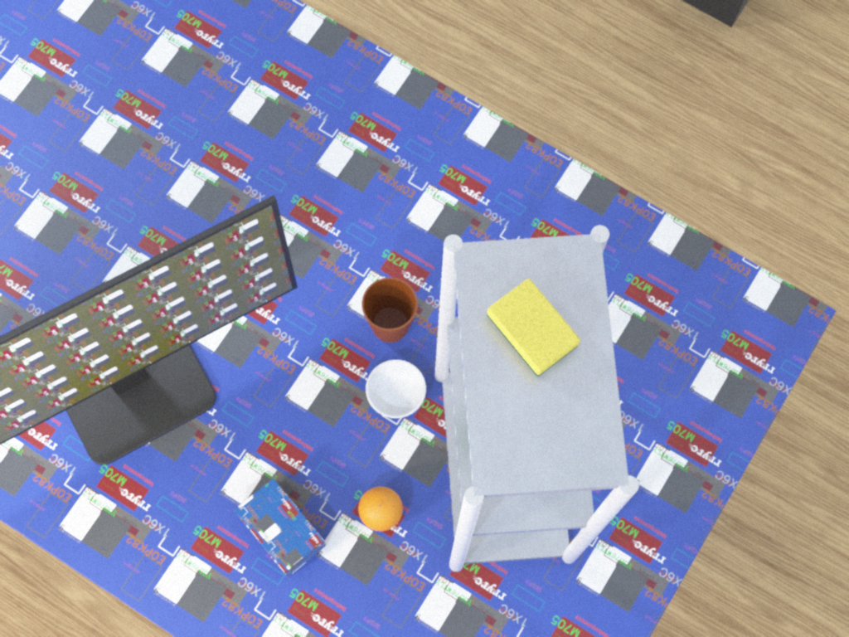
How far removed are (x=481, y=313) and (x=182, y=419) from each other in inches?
29.68

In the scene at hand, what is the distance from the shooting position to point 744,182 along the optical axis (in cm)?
330.4

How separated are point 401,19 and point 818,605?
1670mm

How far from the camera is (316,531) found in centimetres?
212.0

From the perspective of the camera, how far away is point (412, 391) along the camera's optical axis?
2243mm

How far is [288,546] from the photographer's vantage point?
2.113 metres

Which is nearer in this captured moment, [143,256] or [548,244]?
[548,244]

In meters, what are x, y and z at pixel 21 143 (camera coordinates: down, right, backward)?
(-0.294, -0.679, -2.367)

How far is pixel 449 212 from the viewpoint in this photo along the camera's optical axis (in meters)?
2.339

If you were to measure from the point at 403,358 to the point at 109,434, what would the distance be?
18.87 inches

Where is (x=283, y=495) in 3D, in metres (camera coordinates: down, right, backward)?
(0.269, -0.215, -2.135)

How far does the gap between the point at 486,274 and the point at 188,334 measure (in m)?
0.641

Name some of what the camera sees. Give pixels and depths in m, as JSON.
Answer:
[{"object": "monitor", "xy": [143, 337], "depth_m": 2.033}, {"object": "bowl", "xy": [395, 389], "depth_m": 2.245}]

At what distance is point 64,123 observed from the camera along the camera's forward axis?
237.9 cm

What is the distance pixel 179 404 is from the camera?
2.228 metres

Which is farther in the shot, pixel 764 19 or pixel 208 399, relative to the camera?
pixel 764 19

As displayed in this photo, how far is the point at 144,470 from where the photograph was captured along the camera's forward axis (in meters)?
2.207
